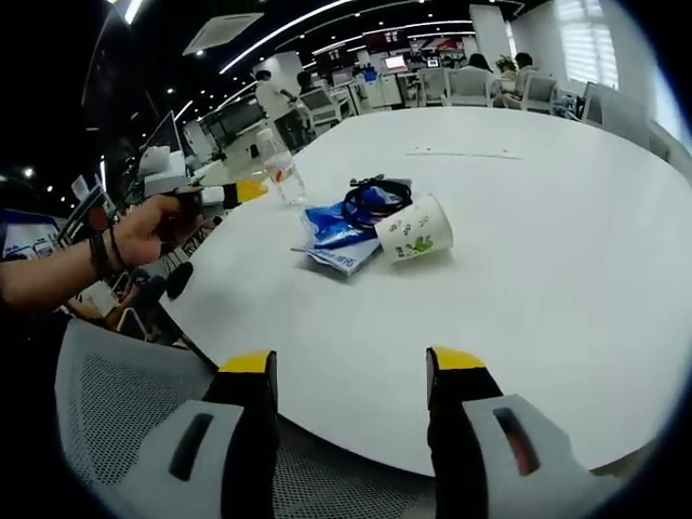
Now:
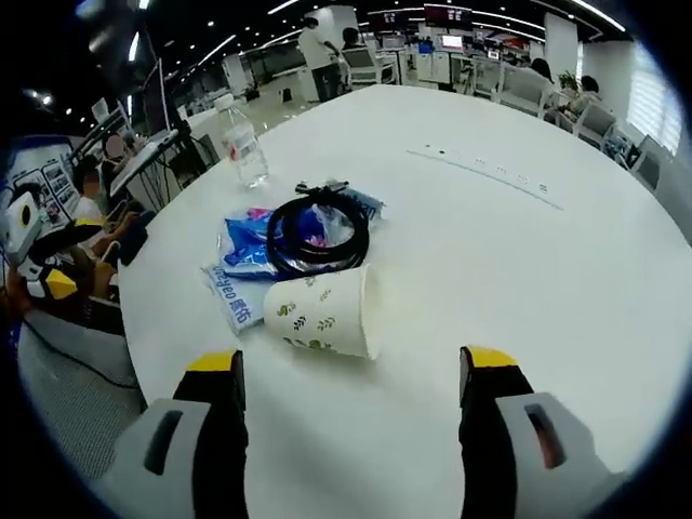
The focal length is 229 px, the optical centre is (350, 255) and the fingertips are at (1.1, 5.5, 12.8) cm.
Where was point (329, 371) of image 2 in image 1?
[424, 274]
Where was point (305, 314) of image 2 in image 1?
[409, 221]
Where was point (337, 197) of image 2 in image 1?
[382, 181]
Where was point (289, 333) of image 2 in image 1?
[400, 242]
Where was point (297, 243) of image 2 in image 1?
[370, 210]
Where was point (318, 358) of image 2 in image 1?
[415, 267]
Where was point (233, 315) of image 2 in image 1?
[341, 264]
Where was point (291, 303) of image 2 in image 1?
[397, 221]
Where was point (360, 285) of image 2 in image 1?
[434, 199]
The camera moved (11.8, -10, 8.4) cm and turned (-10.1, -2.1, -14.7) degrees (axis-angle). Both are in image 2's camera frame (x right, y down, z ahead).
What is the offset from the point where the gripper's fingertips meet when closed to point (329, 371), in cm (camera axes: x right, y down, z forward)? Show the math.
Same point in image 1: (424, 274)
Lens distortion: too large to triangulate
Depth ≈ 17.4 cm
Right of the camera ≈ -1.8 cm
Down from the camera ≈ 9.7 cm
Offset = (right, down, depth) − fingertips = (-1.8, 9.7, 17.4) − (1.1, 5.5, 12.8) = (-2.9, 4.2, 4.6) cm
Between the fingers? no
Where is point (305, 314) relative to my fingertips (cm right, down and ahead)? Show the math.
Same point in image 1: (409, 221)
Lens distortion: small
Without the rotation = (409, 221) rotated by (10.1, 2.1, 14.7) degrees = (433, 196)
Parallax in x = 433 − 305 = 128 px
Pixels from centre = 433 − 350 = 83 px
Depth = (focal length × move right − pixels from centre × move ahead) ÷ parallax = (229 × 11.8 − 83 × 8.4) ÷ 128 = (2702.2 − 697.2) ÷ 128 = 2005 ÷ 128 = 15.7 cm
Right of the camera ≈ -3.2 cm
Down from the camera ≈ 4.1 cm
Offset = (right, down, depth) − fingertips = (-3.2, 4.1, 15.7) − (1.1, 5.5, 12.8) = (-4.3, -1.4, 2.9) cm
Between the fingers? no
